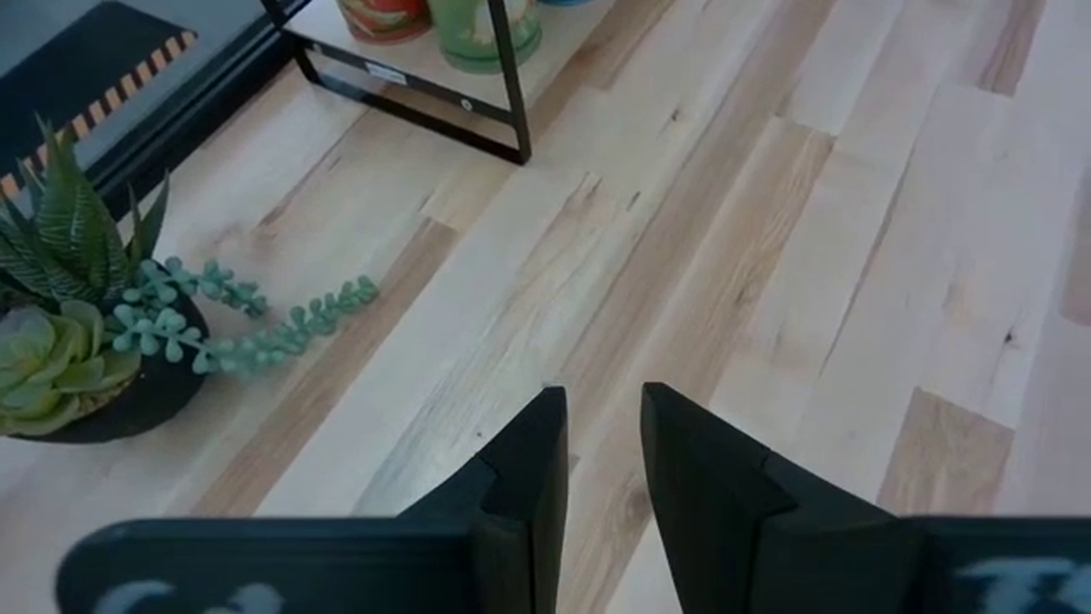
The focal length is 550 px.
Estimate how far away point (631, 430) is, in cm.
28.4
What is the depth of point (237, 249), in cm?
36.1
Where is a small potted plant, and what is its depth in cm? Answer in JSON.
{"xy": [111, 352], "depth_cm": 25.6}
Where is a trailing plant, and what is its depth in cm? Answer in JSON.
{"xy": [65, 372], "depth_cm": 24.6}
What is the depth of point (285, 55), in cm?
43.6
